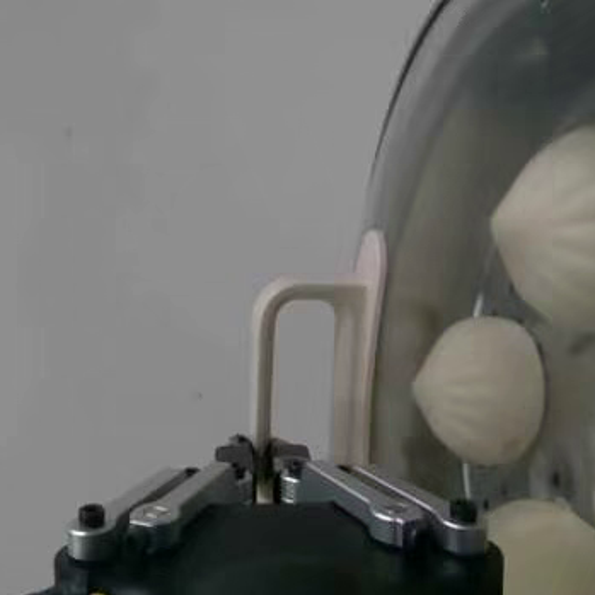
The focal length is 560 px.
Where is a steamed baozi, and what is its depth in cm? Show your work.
Location: (481, 375)
Edges: (478, 317), (478, 462)
Span in pixels = 462 - 317 = 145 px
Actual span ≈ 7.5 cm
Depth = focal length × actual span / span in pixels = 560 × 7.5 / 145 = 29.0 cm
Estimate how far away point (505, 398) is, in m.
0.27
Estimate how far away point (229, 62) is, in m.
0.50
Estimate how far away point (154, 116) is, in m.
0.50
